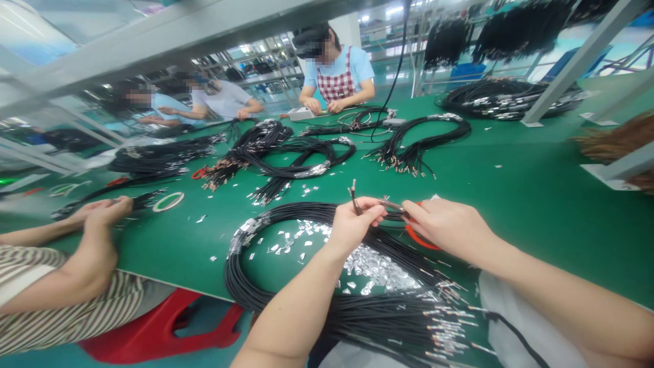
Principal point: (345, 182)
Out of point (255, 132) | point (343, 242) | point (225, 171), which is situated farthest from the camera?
point (255, 132)

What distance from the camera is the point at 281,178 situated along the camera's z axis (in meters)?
0.552

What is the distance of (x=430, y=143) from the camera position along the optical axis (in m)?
0.531

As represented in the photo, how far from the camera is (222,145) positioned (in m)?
0.899

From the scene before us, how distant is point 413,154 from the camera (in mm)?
512

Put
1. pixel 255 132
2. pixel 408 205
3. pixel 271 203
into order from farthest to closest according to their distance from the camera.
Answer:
pixel 255 132 → pixel 271 203 → pixel 408 205

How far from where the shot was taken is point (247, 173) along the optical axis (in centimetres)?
61.6

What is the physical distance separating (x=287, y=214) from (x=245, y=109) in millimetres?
1311

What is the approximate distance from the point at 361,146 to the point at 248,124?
0.936 meters

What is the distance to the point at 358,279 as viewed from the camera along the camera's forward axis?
11.30 inches

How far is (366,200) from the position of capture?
247mm

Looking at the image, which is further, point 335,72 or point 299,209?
point 335,72

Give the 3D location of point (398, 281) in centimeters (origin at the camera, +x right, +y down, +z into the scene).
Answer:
(9.0, 22.5, 27.3)

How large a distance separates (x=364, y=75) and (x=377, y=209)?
3.601ft

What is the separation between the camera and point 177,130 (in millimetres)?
1254

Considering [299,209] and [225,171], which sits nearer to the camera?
[299,209]

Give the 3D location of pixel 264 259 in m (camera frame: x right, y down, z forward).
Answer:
(-0.176, 0.227, 0.351)

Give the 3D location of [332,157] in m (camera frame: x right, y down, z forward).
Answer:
(-0.043, -0.109, 0.556)

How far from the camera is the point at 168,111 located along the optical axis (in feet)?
3.404

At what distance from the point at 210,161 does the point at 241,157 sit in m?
0.280

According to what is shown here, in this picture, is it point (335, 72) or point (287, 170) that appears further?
point (335, 72)

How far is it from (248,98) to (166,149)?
77.1 cm

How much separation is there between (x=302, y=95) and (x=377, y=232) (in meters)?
1.182
